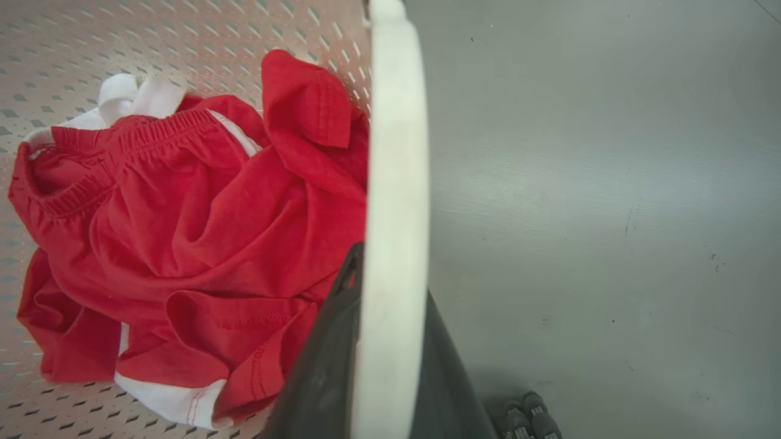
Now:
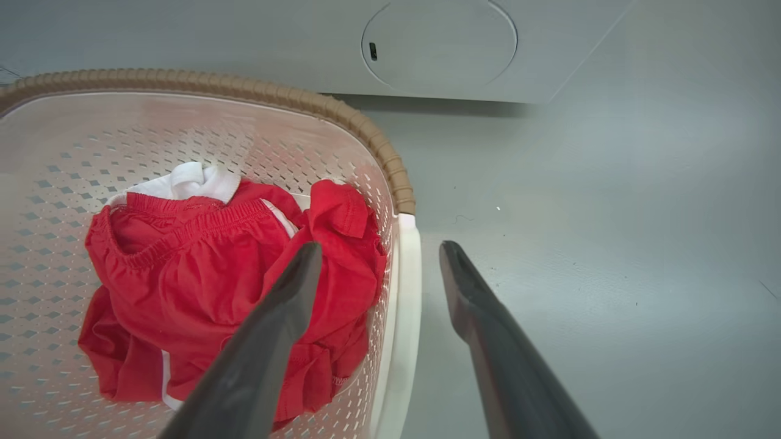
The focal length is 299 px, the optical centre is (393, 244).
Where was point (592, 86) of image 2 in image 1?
out of view
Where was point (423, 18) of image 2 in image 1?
out of view
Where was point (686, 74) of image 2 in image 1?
out of view
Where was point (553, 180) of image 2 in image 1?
out of view
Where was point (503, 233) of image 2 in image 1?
out of view
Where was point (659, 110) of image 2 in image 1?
out of view
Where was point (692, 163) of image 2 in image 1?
out of view
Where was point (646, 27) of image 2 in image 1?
out of view
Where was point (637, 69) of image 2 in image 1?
out of view
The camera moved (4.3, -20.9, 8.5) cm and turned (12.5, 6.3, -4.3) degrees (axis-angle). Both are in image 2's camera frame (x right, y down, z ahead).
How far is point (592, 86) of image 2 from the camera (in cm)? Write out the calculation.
Match in image 1: out of view, so can't triangulate
Estimated depth ≈ 27.9 cm
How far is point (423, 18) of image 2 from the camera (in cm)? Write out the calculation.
Match in image 1: out of view, so can't triangulate
Estimated depth ≈ 18.8 cm
